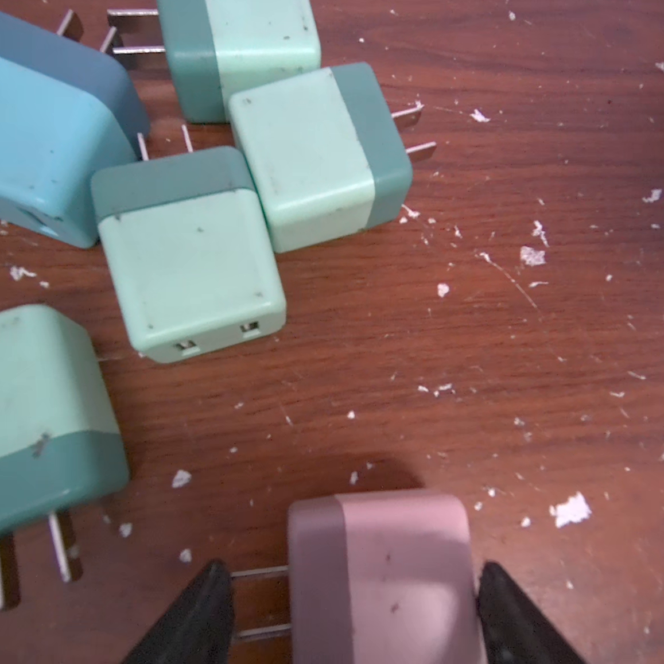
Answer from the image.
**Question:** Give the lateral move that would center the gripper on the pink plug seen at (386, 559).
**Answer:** Right by 0.8 cm.

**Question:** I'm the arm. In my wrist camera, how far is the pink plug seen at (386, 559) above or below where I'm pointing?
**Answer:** Up by 1.0 cm.

